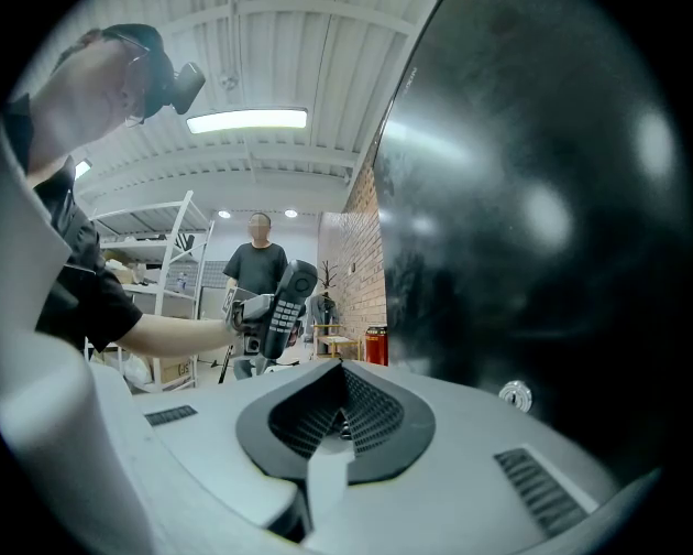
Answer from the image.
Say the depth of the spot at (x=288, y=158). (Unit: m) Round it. 1.80 meters.
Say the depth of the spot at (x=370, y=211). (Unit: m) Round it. 1.40 meters.
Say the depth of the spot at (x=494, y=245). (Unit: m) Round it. 0.08 meters.
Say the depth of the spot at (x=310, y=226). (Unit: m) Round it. 4.21 meters.
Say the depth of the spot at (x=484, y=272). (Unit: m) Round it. 0.09 meters.
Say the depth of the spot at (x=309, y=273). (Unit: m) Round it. 0.22 meters.
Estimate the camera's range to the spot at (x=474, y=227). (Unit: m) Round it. 0.10 meters.
